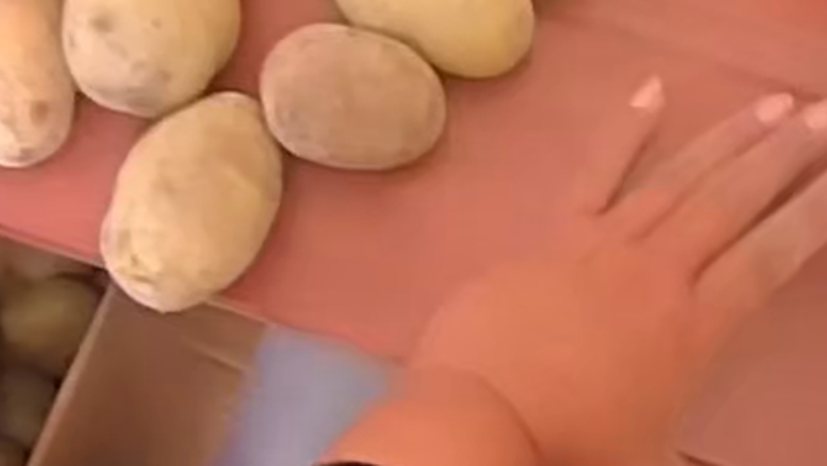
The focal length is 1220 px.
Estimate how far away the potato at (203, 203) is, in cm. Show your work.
Edges: (195, 101), (193, 309)
Real size ≈ 7.5 cm
Size in the image = √((195 - 193)² + (309 - 101)²) = 208 px
Depth = focal length × real size / size in the image = 1220 × 7.5 / 208 = 44.0 cm
